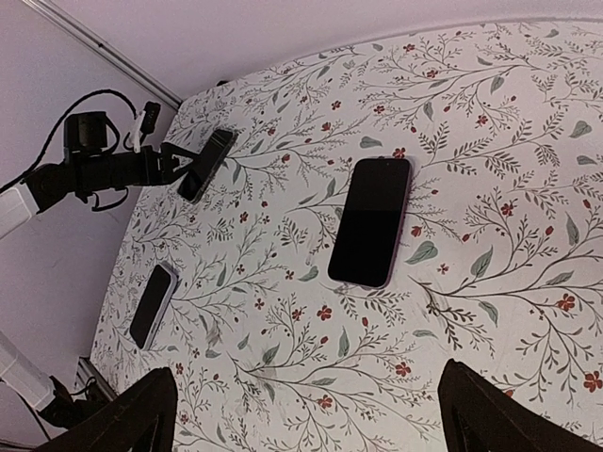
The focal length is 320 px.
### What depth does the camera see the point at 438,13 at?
around 39.0cm

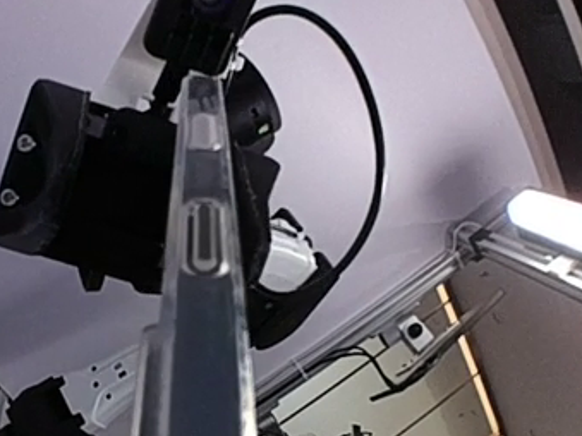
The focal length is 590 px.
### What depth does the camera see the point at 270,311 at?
around 57.2cm

